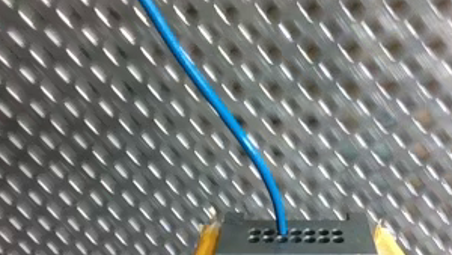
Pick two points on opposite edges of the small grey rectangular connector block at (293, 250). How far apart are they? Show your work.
Real size ~ 4.1 cm
Opposite edges: (216, 250), (377, 252)
Apparent size = sqrt((377 - 216)**2 + (252 - 250)**2) = 161 px
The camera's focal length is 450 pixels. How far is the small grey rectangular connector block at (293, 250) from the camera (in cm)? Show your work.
Depth = focal length * real size / apparent size = 450 * 4.1 / 161 = 11.5 cm
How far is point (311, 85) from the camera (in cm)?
23.6
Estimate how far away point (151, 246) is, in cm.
29.8
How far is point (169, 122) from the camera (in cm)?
25.4
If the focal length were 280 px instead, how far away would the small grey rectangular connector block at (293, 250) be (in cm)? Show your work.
Depth = focal length * real size / apparent size = 280 * 4.1 / 161 = 7.1 cm
